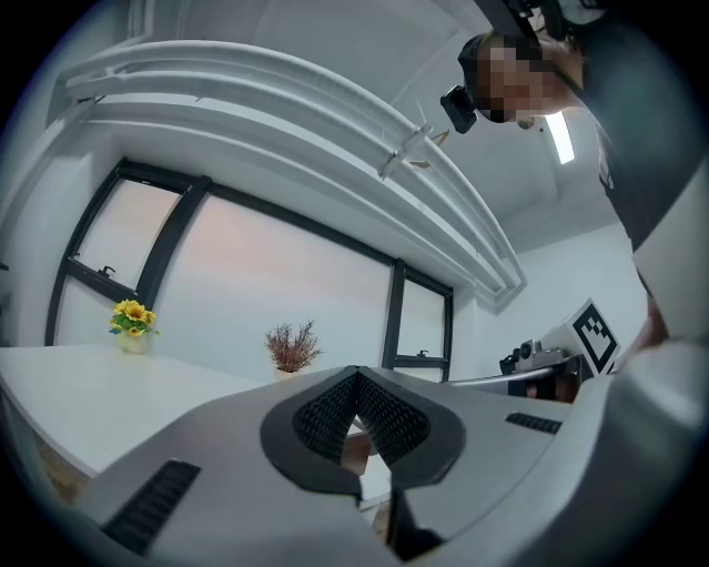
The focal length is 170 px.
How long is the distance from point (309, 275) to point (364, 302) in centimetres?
49.0

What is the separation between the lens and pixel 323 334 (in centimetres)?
113.7

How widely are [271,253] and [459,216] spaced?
4.731ft

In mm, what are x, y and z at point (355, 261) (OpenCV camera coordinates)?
(9, -187, 1393)

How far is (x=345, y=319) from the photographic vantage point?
4.068 feet

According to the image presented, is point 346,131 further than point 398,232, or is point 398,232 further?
point 398,232

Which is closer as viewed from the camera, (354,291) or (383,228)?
(383,228)

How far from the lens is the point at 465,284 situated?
177.2 centimetres

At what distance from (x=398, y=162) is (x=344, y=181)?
40.1cm

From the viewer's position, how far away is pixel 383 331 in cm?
138.1

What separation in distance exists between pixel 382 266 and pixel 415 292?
1.499 feet

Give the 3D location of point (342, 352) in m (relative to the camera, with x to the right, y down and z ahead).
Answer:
(-0.090, 0.505, 1.172)

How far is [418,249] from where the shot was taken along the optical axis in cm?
132.6

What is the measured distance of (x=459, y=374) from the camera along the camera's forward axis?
1.528 meters

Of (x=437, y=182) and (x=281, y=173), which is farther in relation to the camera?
(x=437, y=182)

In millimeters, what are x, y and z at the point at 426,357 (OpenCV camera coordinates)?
(718, 743, 1512)

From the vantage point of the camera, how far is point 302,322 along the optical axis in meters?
1.086

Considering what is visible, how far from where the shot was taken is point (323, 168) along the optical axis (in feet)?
3.288

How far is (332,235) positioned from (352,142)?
2.239ft

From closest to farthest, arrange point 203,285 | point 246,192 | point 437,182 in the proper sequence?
point 203,285, point 246,192, point 437,182

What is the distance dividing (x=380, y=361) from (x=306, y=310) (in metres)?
0.732

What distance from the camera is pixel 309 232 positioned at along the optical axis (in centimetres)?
124.2

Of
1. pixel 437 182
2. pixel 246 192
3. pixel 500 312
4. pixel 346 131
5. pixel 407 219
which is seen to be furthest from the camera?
pixel 500 312
